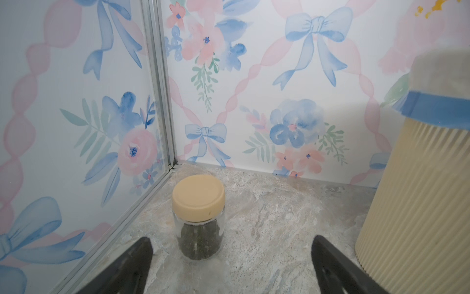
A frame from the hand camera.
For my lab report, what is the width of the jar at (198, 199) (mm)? About 76 mm.
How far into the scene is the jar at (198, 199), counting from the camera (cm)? About 23.9 cm.
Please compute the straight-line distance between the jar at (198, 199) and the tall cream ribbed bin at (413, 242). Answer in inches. About 10.8 in.
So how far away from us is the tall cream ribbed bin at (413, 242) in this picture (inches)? About 7.8 in.
